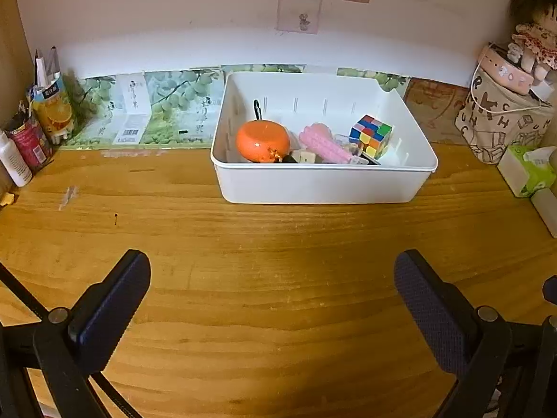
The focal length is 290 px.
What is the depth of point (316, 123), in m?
0.520
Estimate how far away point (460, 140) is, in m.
0.534
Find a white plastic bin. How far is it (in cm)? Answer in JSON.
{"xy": [316, 183], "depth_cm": 36.8}
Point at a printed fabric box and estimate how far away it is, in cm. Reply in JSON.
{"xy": [501, 121], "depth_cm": 42.1}
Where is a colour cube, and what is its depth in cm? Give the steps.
Position in the image: (371, 134)
Opposite edges: (351, 128), (386, 146)
Size in the image = √((386 - 351)² + (146 - 128)²) = 39 px
Physical size ≈ 6.3 cm
Distance = focal length · physical size / size in the image = 290 · 6.3 / 39 = 46.8 cm
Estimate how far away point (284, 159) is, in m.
0.418
